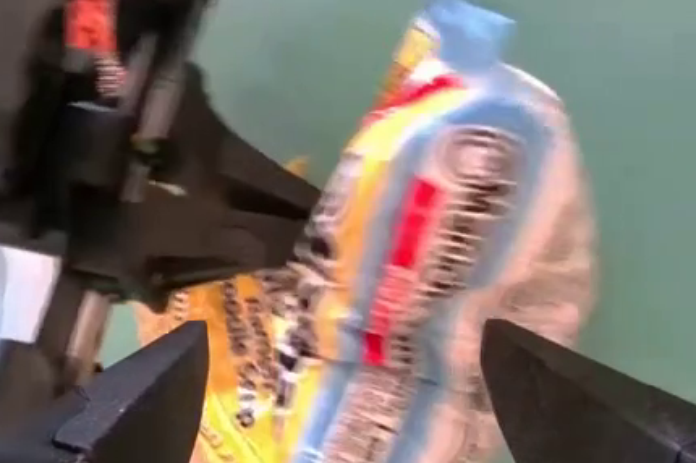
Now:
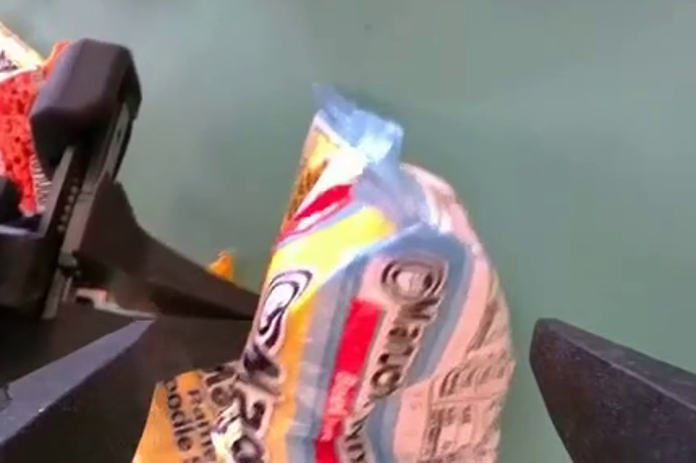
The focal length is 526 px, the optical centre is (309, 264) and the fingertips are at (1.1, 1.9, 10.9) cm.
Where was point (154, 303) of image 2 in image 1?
[229, 201]
